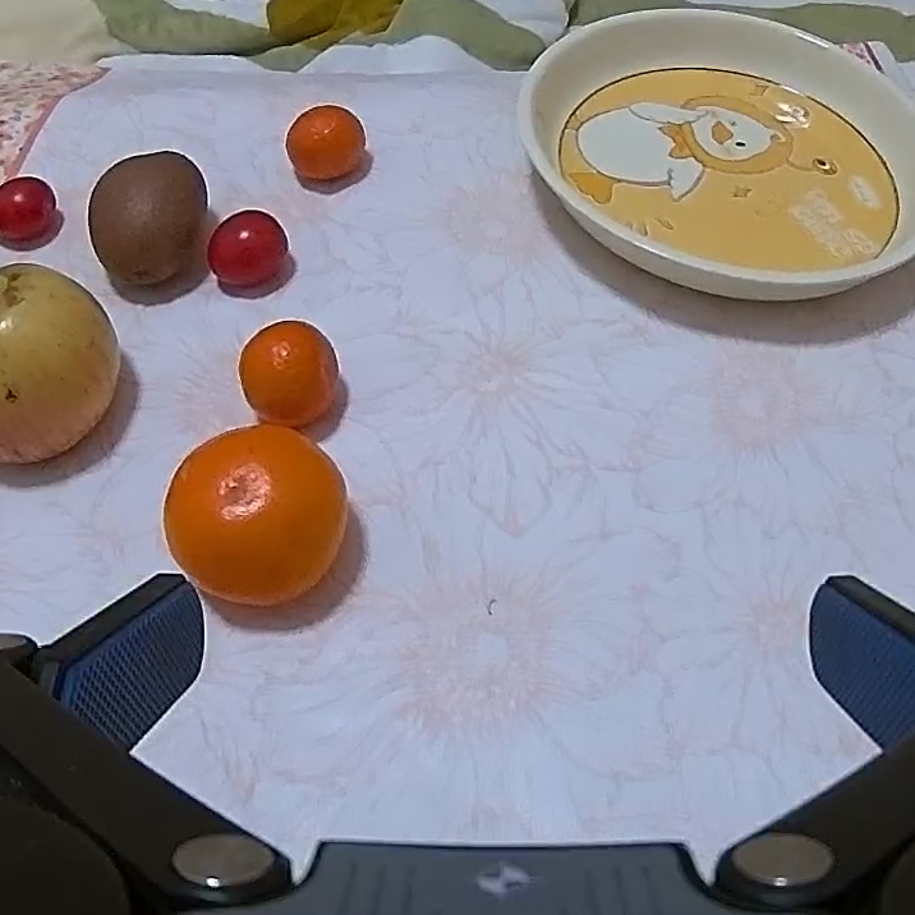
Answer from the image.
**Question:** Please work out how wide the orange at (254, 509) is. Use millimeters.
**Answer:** Looks like 57 millimeters.

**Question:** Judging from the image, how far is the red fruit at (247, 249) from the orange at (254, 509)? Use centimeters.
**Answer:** Roughly 13.6 centimeters in a straight line.

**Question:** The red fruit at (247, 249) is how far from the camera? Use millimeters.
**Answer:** Looks like 376 millimeters.

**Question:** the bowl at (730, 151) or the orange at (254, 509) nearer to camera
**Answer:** Should be the orange.

